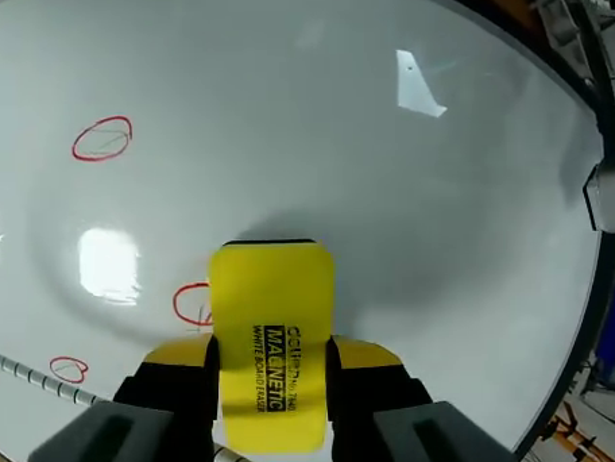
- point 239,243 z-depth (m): 0.10
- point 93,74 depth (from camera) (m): 0.11
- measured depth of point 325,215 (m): 0.15
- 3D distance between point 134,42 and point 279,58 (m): 0.09
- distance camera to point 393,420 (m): 0.05
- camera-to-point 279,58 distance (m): 0.13
